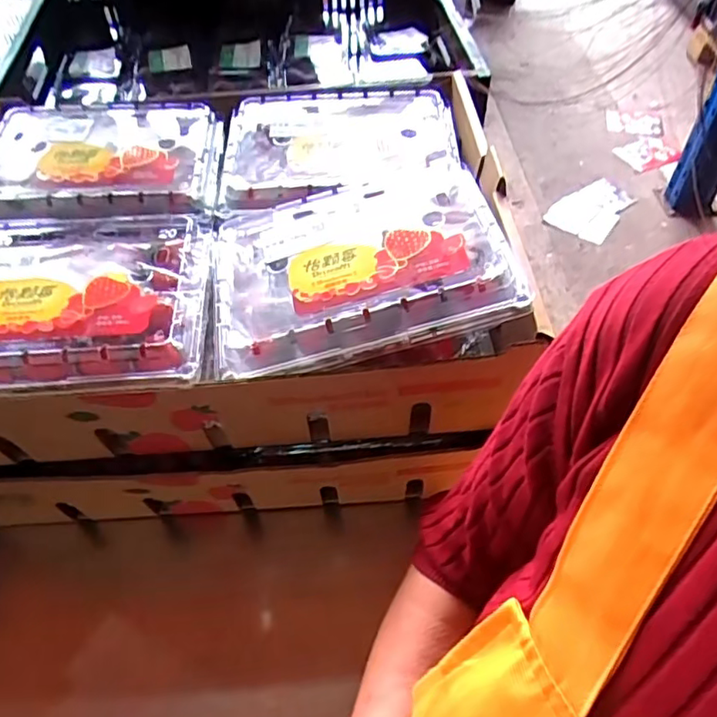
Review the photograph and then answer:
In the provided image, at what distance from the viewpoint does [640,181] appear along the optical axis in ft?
6.564

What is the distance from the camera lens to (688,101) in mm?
2243

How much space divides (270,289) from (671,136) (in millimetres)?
2203

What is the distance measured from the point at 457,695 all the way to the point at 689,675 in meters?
0.110

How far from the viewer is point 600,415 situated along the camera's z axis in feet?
0.734

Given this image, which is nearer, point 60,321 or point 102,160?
point 60,321

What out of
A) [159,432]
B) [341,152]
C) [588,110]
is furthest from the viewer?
[588,110]

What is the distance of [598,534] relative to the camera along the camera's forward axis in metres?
0.209

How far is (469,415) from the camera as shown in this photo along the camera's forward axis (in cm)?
48.6

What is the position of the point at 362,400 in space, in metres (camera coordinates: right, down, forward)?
(0.003, 0.032, 0.453)

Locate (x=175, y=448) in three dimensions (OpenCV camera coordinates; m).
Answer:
(-0.154, 0.076, 0.498)

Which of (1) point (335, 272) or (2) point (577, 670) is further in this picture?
(1) point (335, 272)

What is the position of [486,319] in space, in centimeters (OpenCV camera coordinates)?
(9.3, -2.8, 42.9)

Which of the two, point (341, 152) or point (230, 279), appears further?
point (341, 152)

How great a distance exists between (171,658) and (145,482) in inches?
6.06

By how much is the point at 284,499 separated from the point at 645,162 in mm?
2034

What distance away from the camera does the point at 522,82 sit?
2514mm

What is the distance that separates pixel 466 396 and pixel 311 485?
0.177 m

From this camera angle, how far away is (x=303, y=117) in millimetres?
614

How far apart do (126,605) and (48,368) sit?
0.834ft

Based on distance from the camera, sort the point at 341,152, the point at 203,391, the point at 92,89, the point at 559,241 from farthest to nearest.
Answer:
the point at 559,241, the point at 92,89, the point at 341,152, the point at 203,391

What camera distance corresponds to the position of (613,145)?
216.8cm

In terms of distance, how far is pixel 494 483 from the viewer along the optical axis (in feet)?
0.993
